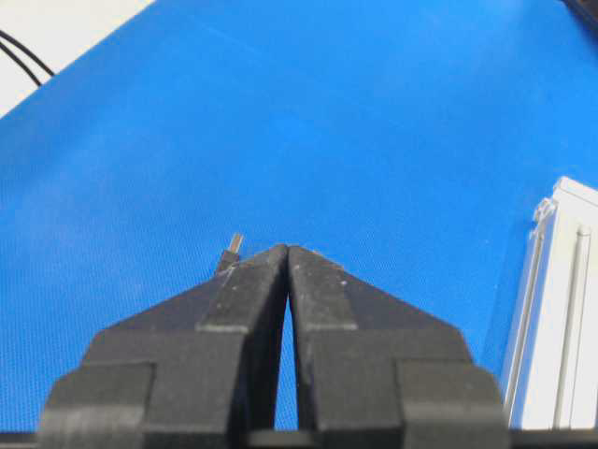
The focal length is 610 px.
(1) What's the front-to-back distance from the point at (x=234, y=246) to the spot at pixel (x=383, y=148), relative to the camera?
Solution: 0.069 m
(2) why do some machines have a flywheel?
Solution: a flywheel stores spinning energy so the machine runs more smoothly.
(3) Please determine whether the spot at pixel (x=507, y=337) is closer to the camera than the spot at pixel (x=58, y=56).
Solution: yes
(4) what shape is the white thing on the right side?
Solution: long and rectangular with straight edges
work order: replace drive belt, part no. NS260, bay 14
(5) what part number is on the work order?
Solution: the part number is NS260.
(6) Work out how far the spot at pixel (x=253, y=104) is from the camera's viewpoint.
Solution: 0.354 m
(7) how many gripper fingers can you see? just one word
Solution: two
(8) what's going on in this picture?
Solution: a dark two-fingered gripper is over a blue surface, with a thin dark object by its fingers and a white item off to the right.
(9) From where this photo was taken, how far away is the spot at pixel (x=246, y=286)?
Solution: 0.107 m
